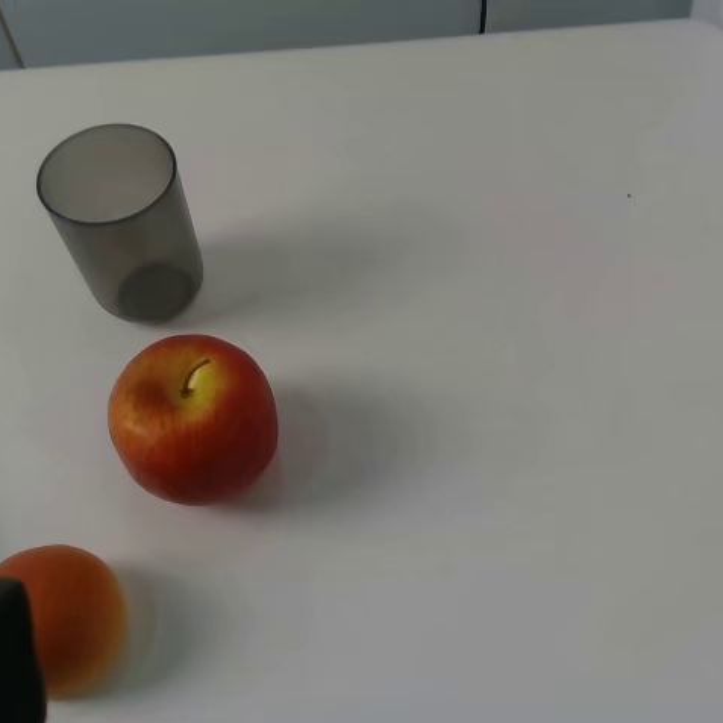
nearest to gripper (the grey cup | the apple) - the apple
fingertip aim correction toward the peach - left by 5.0 inches and down by 6.7 inches
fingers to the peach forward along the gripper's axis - 8.7 inches
